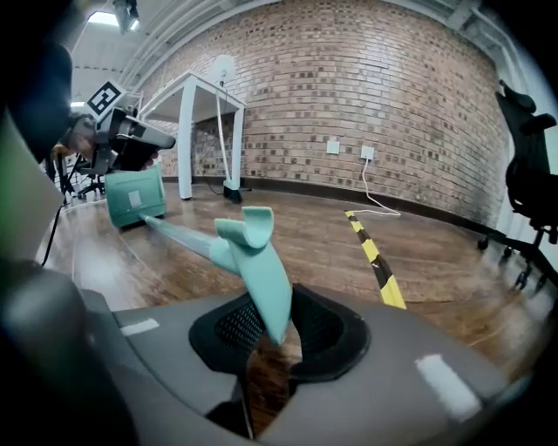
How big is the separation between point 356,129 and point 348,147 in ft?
0.503

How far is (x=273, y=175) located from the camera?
1077mm

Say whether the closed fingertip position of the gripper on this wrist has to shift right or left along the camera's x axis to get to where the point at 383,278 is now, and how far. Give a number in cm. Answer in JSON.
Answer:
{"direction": "right", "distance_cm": 21.4}

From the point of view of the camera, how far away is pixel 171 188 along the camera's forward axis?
1056 mm

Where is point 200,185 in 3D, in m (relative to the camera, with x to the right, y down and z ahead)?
(-0.828, -0.351, 1.213)

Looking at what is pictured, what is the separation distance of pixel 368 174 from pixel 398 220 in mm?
422

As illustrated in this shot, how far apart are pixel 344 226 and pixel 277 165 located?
2.600 feet

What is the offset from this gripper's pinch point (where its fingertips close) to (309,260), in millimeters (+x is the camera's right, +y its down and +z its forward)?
(66, 34, 165)

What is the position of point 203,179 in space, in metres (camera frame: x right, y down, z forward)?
(-0.873, -0.451, 1.320)

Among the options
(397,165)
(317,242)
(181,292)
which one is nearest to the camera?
(181,292)

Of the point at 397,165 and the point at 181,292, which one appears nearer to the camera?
the point at 181,292

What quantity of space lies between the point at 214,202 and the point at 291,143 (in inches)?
28.84

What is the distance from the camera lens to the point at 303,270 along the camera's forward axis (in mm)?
242

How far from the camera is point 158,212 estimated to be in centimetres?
41.4

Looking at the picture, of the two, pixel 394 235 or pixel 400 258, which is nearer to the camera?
pixel 400 258

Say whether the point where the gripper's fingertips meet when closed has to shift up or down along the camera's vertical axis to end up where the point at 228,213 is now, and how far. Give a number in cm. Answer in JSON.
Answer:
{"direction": "up", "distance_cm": 7.8}

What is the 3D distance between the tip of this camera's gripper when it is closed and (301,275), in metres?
0.138

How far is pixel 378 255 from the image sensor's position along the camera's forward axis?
0.293 m

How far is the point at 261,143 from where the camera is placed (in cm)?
101.5

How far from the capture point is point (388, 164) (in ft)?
2.537

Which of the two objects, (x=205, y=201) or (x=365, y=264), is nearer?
(x=365, y=264)

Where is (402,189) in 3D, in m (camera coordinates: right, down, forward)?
(0.929, -0.236, 0.789)

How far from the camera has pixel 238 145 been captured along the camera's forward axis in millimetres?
1006

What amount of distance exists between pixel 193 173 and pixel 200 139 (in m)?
0.400

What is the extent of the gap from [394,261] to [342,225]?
238 mm

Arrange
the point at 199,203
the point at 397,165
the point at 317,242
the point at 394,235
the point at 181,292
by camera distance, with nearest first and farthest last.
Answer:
the point at 181,292 → the point at 317,242 → the point at 394,235 → the point at 199,203 → the point at 397,165

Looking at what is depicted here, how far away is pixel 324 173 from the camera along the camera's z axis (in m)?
0.951
